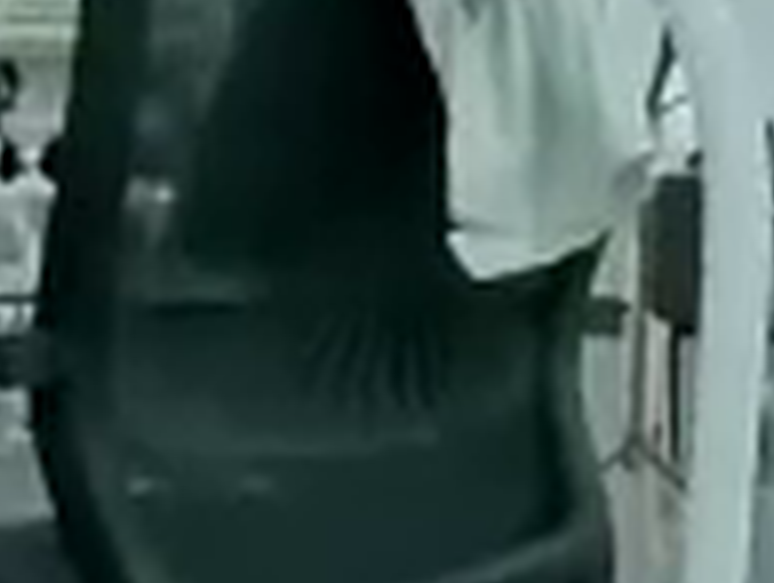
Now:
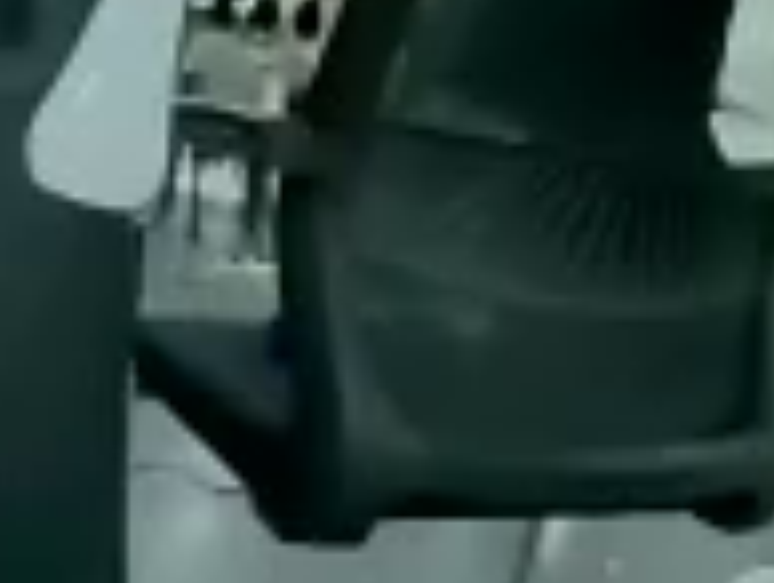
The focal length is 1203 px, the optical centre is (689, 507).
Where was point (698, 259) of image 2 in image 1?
[470, 370]
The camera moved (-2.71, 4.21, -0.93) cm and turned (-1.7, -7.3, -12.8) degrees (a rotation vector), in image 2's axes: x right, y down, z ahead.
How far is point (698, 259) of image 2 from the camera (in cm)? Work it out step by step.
Same point in image 1: (470, 370)
Lens distortion: small
Corrected for the turn = (470, 370) rotated by (1.7, 7.3, 12.8) degrees = (663, 308)
Parallax in y = 308 - 259 = 49 px
Pixels from centre = 308 - 507 = -199 px
Depth = (focal length · move down - pixels from centre · move ahead) / parallax = (1203 · 4.21 - (-199) · (-0.93)) / 49 = (5064.63 - 185.07) / 49 = 4879.56 / 49 = 99.6 cm
